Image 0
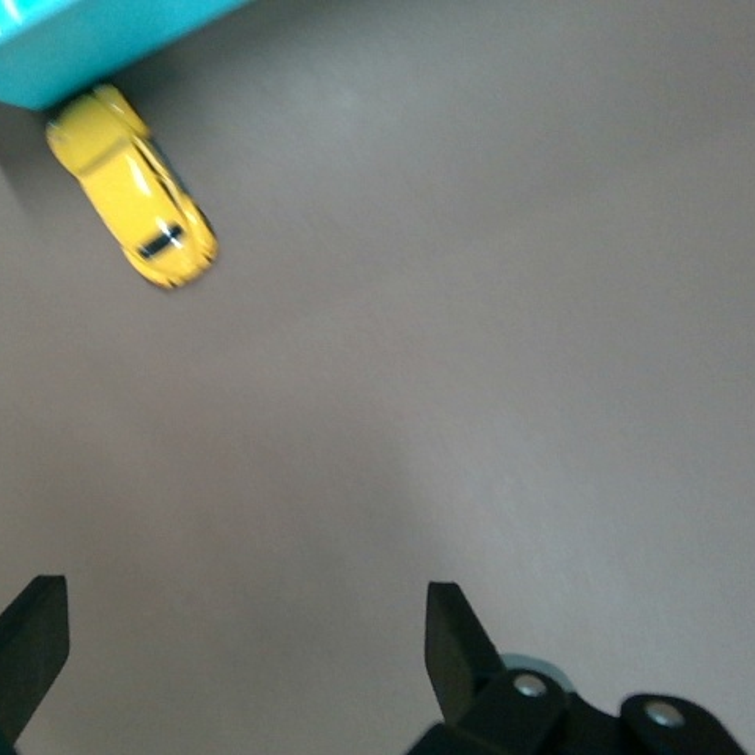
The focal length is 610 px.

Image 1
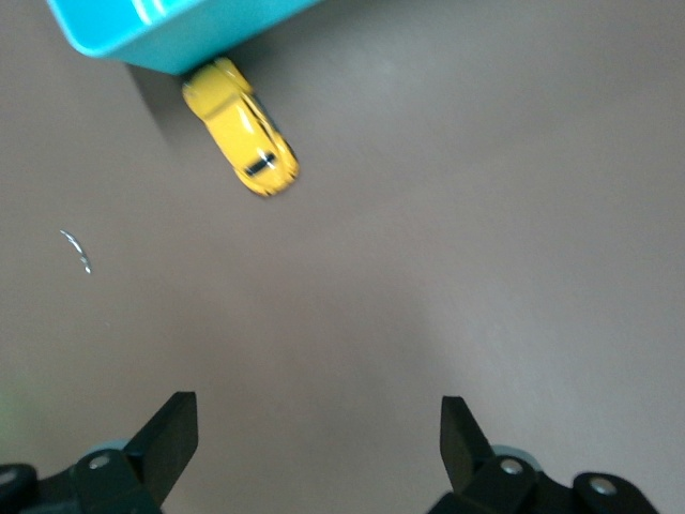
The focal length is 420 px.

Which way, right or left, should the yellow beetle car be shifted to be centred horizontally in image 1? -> Right
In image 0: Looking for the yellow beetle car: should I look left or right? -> Left
